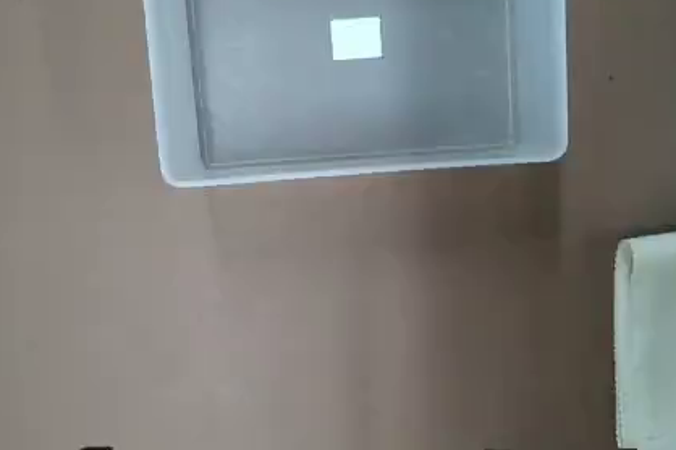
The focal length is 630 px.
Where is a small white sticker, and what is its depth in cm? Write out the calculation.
Pixel: (356, 39)
Edges: (330, 40), (380, 37)
Apparent span = √((380 − 330)² + (40 − 37)²) = 50 px
Real span ≈ 4.6 cm
Depth = focal length × real span ÷ apparent span = 630 × 4.6 ÷ 50 = 58.0 cm
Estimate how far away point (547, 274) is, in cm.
60.8
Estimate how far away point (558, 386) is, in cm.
62.3
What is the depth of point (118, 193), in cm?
59.8
